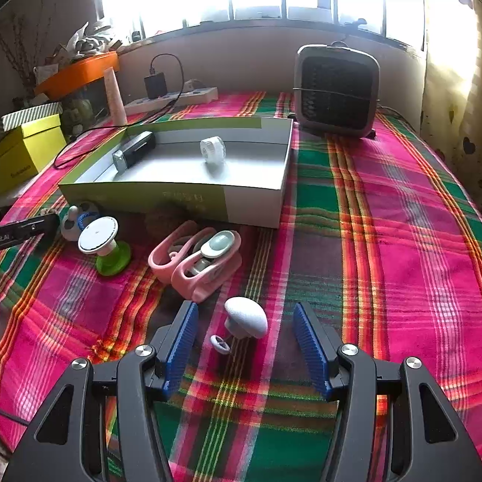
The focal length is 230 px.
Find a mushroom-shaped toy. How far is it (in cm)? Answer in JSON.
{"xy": [246, 317], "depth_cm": 10.4}
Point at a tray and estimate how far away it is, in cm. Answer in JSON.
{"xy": [257, 213], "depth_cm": 15.9}
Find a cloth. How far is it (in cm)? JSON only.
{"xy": [412, 230], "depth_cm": 15.8}
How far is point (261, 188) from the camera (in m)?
0.141
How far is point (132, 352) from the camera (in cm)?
7.2
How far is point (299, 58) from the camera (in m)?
0.219
